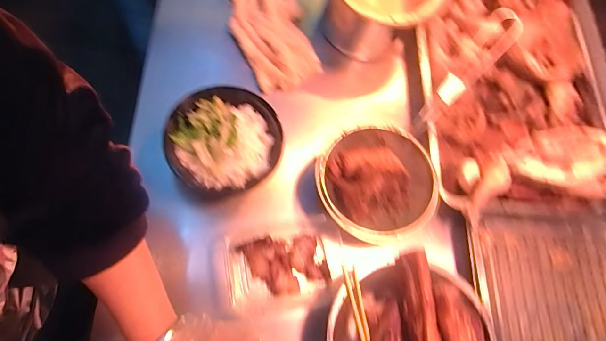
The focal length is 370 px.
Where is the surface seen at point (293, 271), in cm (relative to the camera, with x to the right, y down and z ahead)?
(-1.5, 14.8, 53.7)

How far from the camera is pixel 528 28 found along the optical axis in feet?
2.330

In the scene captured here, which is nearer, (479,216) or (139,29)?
(479,216)

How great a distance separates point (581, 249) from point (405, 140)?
327mm

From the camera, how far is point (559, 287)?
595 millimetres

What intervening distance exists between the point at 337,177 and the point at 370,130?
104mm

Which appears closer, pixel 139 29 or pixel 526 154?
pixel 526 154

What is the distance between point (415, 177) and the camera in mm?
586

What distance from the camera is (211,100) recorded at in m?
0.544

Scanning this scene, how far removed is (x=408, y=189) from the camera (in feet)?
1.911

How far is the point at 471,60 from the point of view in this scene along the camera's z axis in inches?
25.71

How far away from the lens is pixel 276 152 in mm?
547

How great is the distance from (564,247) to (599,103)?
30.8 centimetres

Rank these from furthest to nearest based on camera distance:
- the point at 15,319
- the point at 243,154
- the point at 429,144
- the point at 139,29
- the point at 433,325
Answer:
the point at 139,29 → the point at 429,144 → the point at 243,154 → the point at 433,325 → the point at 15,319

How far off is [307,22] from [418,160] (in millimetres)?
339

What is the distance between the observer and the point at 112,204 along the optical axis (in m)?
0.302

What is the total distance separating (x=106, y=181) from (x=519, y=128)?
0.679 meters

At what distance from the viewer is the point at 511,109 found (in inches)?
27.39

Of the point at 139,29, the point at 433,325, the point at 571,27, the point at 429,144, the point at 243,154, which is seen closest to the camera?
the point at 433,325

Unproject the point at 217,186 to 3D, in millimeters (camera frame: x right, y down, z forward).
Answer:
(-128, 24, 531)

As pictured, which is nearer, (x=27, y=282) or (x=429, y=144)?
(x=27, y=282)

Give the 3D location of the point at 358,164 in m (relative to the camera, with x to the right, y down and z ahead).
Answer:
(0.081, -0.009, 0.551)

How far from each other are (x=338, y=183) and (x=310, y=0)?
14.69 inches
